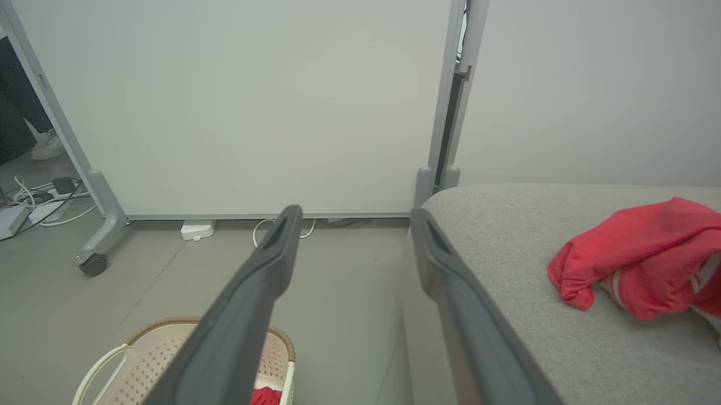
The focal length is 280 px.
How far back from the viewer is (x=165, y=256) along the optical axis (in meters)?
0.816

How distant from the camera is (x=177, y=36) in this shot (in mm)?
584

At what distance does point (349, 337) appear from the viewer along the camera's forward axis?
1.997ft

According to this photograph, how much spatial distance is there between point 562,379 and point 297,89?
67.4 cm

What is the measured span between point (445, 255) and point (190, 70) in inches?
29.62

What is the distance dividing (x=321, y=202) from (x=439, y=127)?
0.395 metres

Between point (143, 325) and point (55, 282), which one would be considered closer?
point (143, 325)

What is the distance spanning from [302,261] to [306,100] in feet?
1.451

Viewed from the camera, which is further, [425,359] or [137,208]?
[137,208]

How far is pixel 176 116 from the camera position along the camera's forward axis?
2.243 ft

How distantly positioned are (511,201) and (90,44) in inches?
36.56

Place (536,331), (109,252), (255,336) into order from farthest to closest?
(109,252) → (536,331) → (255,336)

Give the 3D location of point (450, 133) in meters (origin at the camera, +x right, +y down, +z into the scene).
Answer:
(0.244, -0.179, 0.715)

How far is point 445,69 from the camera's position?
2.051 ft

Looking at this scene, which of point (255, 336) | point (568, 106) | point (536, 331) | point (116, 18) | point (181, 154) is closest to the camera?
point (255, 336)

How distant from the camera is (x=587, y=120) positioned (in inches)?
26.69

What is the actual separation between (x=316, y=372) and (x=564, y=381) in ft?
1.530

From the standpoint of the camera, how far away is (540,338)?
0.238 meters

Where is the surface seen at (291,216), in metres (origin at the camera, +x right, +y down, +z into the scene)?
(-0.023, 0.006, 0.097)

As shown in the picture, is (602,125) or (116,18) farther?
(602,125)

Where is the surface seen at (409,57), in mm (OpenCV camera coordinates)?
(116, -324, 611)

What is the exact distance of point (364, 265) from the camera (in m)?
0.782

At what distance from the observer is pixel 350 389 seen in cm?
52.2
